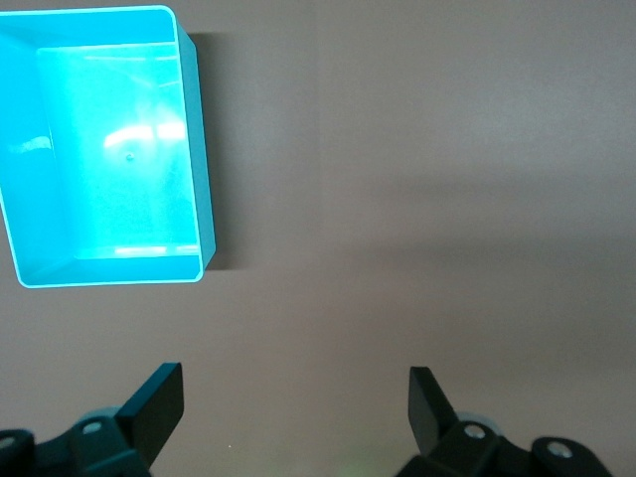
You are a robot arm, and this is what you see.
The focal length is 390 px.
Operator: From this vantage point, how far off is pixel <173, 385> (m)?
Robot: 0.143 metres or so.
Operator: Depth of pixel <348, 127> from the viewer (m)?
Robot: 0.545 metres.
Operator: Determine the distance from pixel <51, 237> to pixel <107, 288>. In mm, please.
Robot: Roughly 109 millimetres in a straight line.
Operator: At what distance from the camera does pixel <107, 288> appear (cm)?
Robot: Somewhere near 59.7 centimetres.
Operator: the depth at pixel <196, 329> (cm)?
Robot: Roughly 61.2 centimetres.
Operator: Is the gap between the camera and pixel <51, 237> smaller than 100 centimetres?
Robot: Yep
